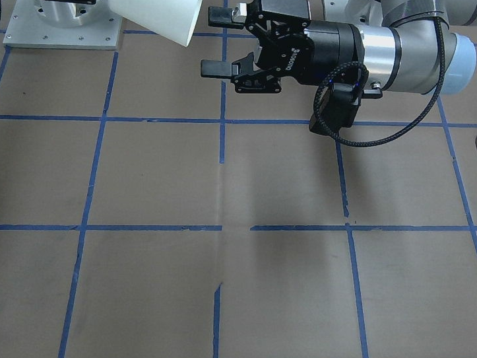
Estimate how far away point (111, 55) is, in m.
1.04
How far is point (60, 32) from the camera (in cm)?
104.9
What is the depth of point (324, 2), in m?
1.15
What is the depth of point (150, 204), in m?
0.87
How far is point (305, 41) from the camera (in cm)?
50.9
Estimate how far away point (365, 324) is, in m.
0.78
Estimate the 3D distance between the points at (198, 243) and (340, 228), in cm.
26.7
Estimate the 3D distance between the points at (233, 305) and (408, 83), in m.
0.47
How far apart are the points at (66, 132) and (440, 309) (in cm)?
78.8
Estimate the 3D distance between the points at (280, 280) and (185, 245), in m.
0.18
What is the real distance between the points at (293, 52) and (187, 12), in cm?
14.5
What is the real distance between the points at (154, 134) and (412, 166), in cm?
53.5
